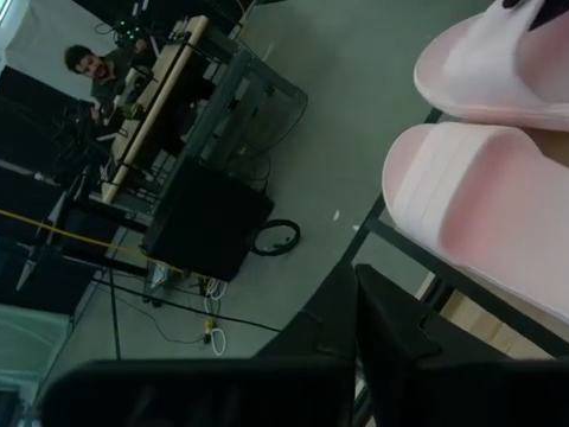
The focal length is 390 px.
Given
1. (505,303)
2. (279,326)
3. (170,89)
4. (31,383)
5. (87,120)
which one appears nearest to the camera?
(505,303)

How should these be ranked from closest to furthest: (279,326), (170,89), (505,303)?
(505,303) → (279,326) → (170,89)

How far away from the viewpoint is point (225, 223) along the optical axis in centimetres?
232.6

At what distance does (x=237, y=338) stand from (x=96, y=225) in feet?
4.789

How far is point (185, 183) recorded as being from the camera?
2.227 meters

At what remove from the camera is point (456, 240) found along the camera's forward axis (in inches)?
9.73

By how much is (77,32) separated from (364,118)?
117.92 inches

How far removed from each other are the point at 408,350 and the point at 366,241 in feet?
5.644

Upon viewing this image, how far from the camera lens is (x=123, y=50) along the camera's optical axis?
280.2 cm

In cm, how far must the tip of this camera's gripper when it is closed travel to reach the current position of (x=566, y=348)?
16.5

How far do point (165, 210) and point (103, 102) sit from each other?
0.950 metres

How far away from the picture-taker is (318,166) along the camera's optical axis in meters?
2.265

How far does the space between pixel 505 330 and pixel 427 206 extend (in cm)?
20.8

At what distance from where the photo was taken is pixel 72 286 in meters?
4.205

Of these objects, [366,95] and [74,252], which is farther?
[74,252]

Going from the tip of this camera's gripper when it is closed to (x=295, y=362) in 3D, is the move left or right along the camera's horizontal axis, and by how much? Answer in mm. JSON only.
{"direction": "left", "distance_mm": 19}

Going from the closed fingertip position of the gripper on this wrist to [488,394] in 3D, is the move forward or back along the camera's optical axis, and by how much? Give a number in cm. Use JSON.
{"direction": "back", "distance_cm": 7.2}

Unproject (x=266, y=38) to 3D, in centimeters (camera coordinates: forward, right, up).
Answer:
(377.9, -17.2, 170.6)

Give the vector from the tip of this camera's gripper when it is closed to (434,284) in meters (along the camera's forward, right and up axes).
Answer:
(0.330, 0.157, -0.063)

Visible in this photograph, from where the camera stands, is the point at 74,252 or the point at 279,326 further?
the point at 74,252

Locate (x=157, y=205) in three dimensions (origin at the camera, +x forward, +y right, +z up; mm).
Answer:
(2503, -798, 48)

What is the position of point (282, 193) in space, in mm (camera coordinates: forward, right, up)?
(2455, -6, 124)

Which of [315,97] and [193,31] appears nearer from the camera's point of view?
[193,31]

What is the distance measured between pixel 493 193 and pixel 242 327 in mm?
2083

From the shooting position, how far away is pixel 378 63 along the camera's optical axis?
7.225ft

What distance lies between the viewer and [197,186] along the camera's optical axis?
2224mm

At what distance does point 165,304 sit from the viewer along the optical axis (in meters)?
3.042
